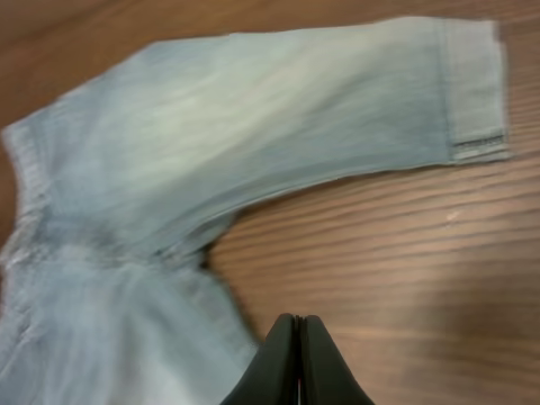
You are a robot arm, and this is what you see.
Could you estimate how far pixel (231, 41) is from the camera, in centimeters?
35.1cm.

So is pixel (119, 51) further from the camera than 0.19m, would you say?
Yes.

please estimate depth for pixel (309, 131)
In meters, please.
0.299m.

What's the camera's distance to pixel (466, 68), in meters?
0.246m.

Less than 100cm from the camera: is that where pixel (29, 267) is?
Yes.

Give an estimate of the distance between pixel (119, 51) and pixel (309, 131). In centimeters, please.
26.7cm.

